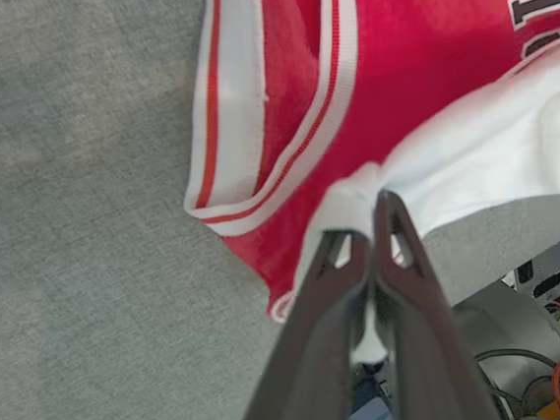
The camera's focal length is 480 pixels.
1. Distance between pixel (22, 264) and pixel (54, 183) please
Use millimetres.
31 millimetres
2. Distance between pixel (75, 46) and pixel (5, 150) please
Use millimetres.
38 millimetres
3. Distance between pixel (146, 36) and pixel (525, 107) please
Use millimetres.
117 millimetres
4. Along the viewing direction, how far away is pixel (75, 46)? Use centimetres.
14.7 centimetres
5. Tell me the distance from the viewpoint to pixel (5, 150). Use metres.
0.155 metres
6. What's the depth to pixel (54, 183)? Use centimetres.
16.3 centimetres
